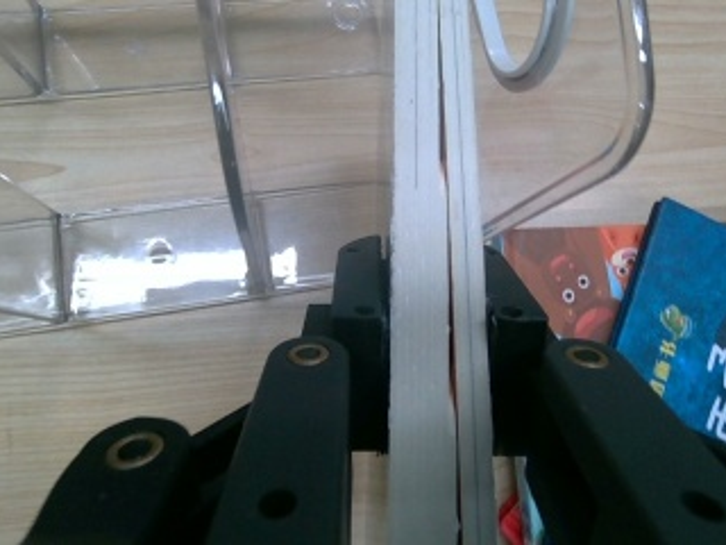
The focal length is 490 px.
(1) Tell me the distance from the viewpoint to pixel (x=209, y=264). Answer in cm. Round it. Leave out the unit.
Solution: 22
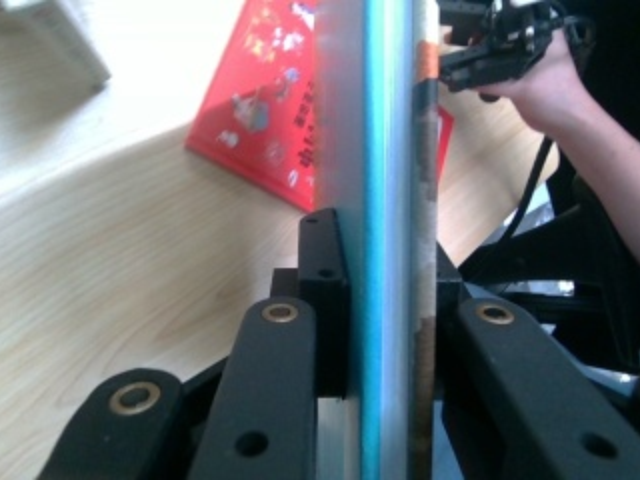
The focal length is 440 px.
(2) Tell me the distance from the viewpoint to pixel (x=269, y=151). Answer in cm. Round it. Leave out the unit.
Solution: 33
